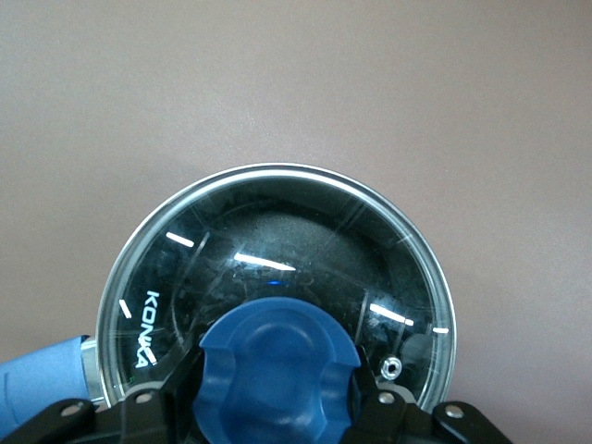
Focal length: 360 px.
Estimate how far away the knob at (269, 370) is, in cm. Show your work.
Real size ≈ 5.5 cm
Edges: (203, 370), (353, 370)
Size in the image = 353 - 203 = 150 px
Depth = focal length · real size / size in the image = 360 · 5.5 / 150 = 13.2 cm
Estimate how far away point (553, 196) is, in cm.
26.4
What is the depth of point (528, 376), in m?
0.264
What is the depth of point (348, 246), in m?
0.182
